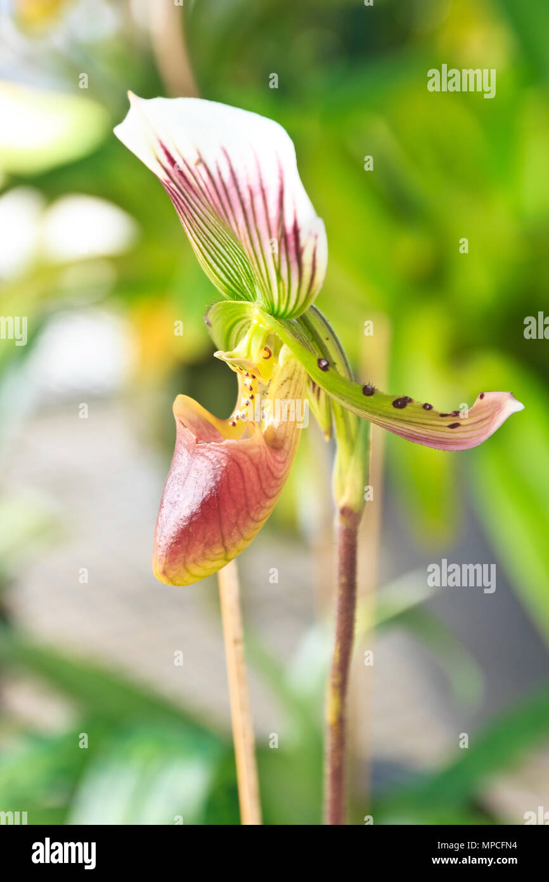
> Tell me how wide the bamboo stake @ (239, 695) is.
0.3 cm
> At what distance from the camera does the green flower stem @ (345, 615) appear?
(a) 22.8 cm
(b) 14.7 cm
(a)
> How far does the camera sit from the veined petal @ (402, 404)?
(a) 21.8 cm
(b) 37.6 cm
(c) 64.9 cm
(a)
